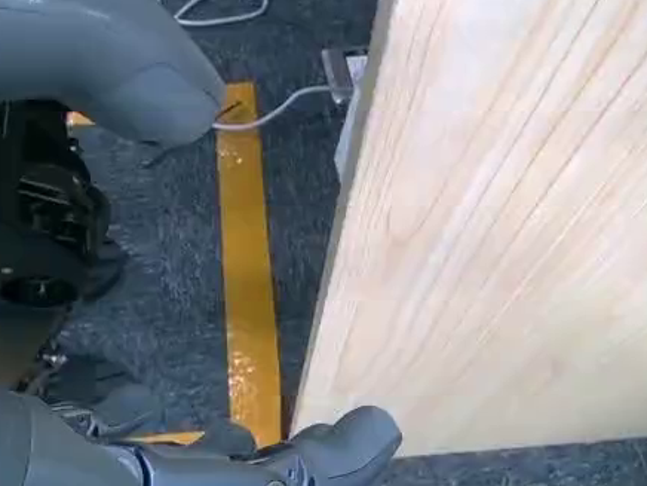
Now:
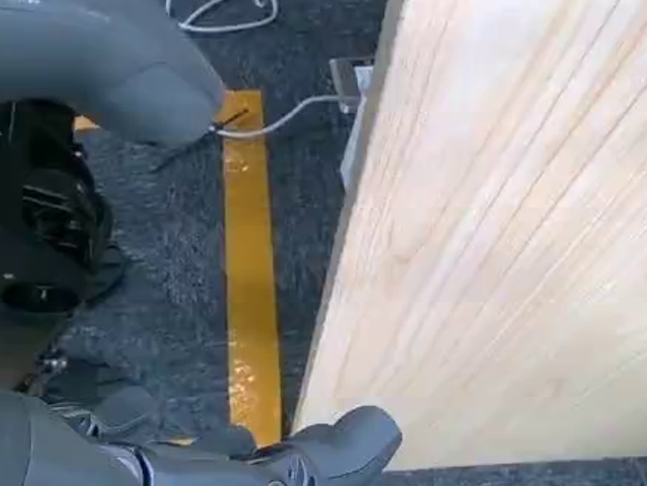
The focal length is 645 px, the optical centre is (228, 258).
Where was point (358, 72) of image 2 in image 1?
[350, 62]
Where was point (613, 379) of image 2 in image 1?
[611, 360]
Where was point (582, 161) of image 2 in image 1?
[577, 140]
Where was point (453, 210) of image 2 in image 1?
[450, 192]
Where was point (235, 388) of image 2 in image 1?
[234, 380]
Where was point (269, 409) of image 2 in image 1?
[268, 400]
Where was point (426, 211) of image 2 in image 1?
[424, 194]
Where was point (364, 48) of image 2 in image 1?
[355, 38]
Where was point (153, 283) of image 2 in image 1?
[150, 277]
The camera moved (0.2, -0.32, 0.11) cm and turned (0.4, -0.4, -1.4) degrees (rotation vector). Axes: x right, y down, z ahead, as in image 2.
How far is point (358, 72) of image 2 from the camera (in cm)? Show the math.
In image 1: (350, 62)
Lens distortion: small
Without the rotation = (350, 62) rotated by (-0.4, 0.4, 1.4) degrees = (359, 70)
Shift in y = 70 − 72 = -2 px, too small to triangulate
Depth by eye ≈ 97.7 cm
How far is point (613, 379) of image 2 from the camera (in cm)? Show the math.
In image 1: (611, 360)
Lens distortion: small
Without the rotation = (611, 360) rotated by (-0.4, 0.4, 1.4) degrees = (615, 374)
Shift in y = 374 − 379 = -5 px, too small to triangulate
Depth by eye ≈ 46.2 cm
